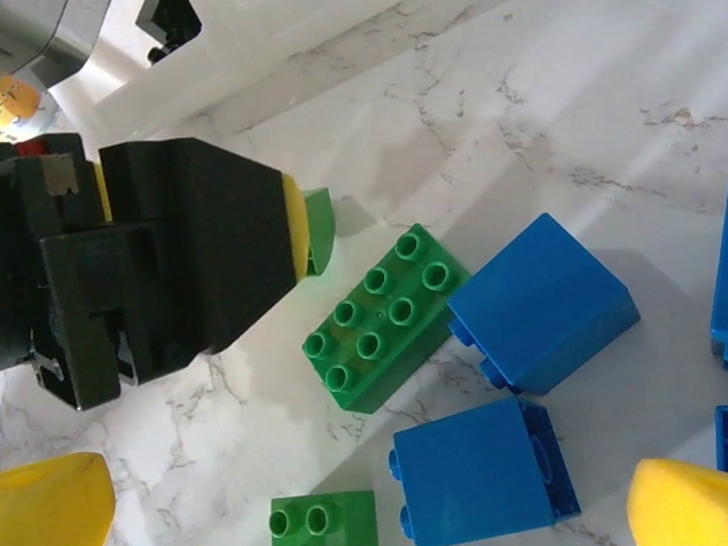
Prompt: If the blue plastic brick at (542,309) were spun around to face directly away from the green brick at (384,331), which side of the picture would it be facing, right or left?
Response: right

Prompt: Reading the camera's view from left to right, is the gripper reached before the blue plastic brick at (542,309)?
Response: yes

